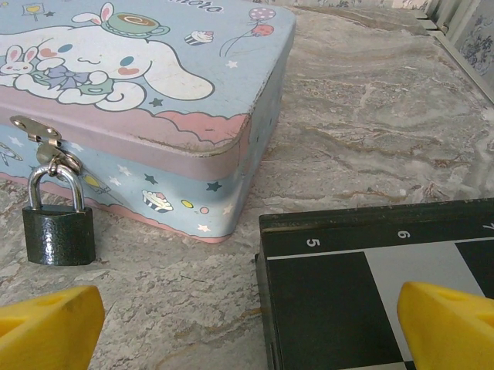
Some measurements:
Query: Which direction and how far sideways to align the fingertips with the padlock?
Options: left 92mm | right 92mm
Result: left 92mm
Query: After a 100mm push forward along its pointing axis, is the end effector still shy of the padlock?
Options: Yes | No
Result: No
